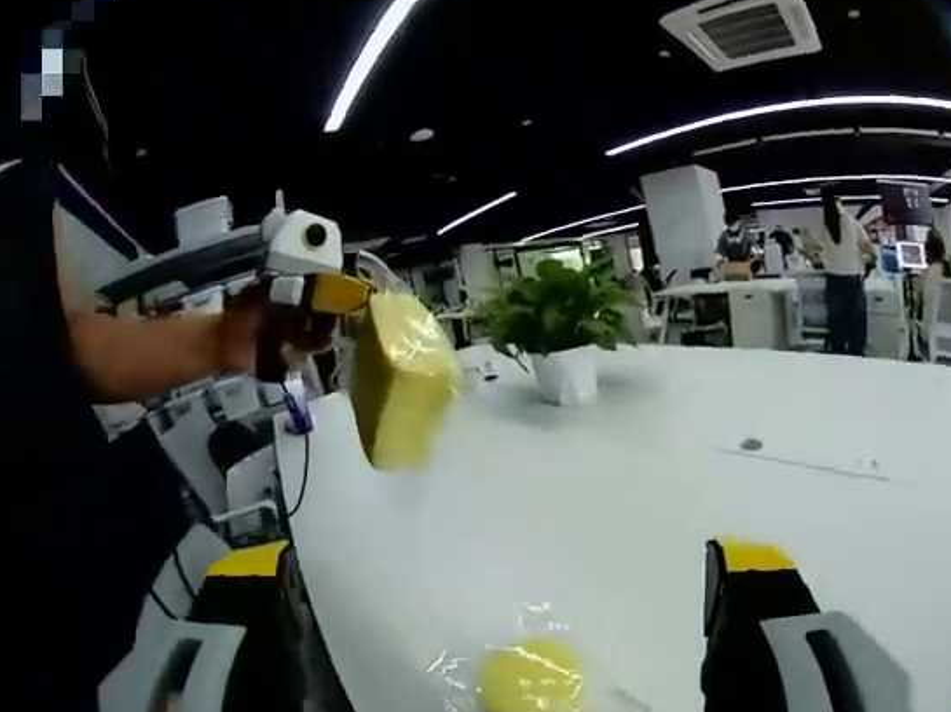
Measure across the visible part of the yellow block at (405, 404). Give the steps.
Actual size: about 10.3 cm
Opposite edges: (405, 292), (405, 468)
Apparent size = 468 - 292 = 176 px
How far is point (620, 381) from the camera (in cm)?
91.2
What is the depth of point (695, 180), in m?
4.322
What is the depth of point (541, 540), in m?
0.408
